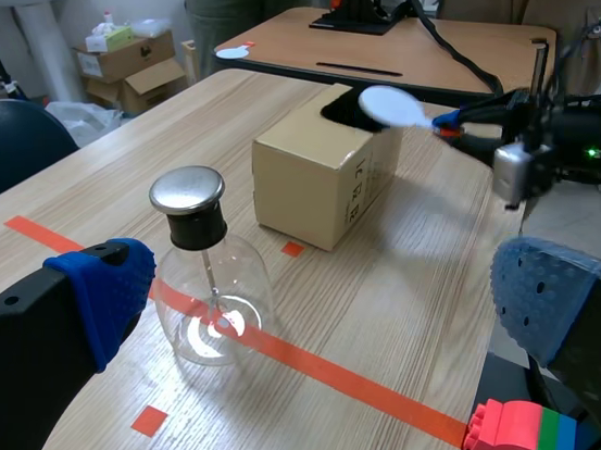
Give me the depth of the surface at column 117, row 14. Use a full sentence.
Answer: The camera sees the surface at column 117, row 14 at a depth of 2253 millimeters.
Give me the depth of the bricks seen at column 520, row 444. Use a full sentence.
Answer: The camera sees the bricks seen at column 520, row 444 at a depth of 255 millimeters.
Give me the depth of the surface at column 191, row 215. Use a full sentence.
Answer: The camera sees the surface at column 191, row 215 at a depth of 271 millimeters.
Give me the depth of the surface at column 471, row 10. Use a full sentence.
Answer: The camera sees the surface at column 471, row 10 at a depth of 1038 millimeters.
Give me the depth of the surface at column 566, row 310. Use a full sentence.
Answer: The camera sees the surface at column 566, row 310 at a depth of 85 millimeters.
